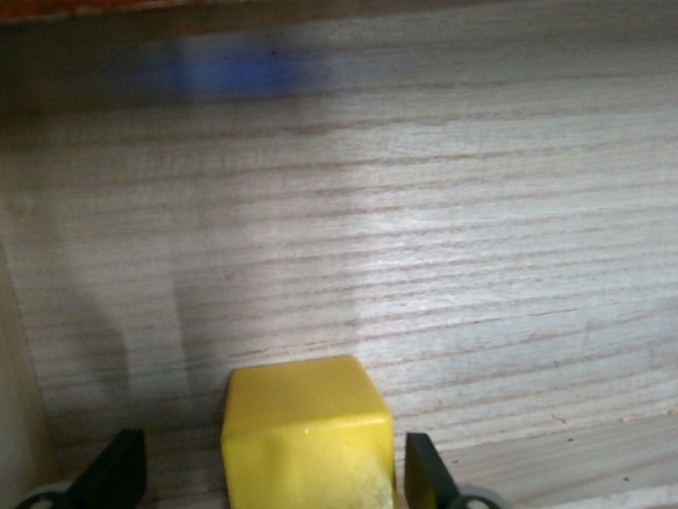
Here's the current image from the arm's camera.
1. Give me the side offset to the block at 307,459, measured from the fingertips. (Unit: mm) No need to be exact. Digits only. Use signs: + is left.
-10
